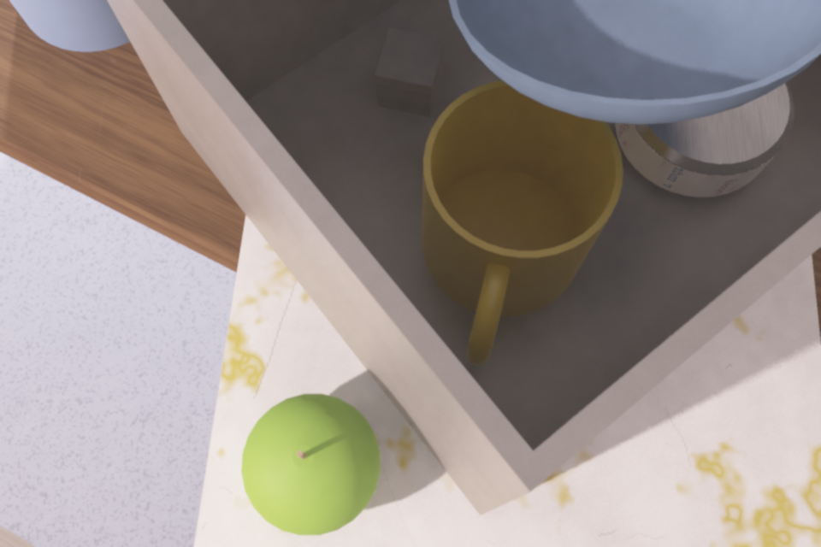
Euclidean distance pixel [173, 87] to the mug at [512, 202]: 7.1in
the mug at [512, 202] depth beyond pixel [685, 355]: 7.6in
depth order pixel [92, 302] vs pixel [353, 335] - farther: Pixel [92, 302]
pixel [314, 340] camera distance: 15.6in
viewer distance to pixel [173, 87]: 12.8in
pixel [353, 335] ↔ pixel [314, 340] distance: 2.4in
